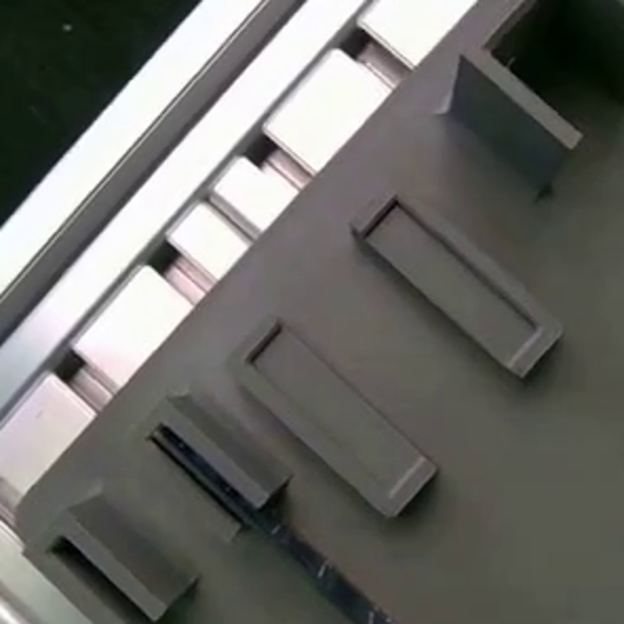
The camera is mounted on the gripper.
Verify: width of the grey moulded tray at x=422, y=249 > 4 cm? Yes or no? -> No.
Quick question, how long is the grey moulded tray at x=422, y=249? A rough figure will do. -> That's around 0.06 m.
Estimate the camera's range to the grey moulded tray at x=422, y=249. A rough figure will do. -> About 0.21 m from the camera.
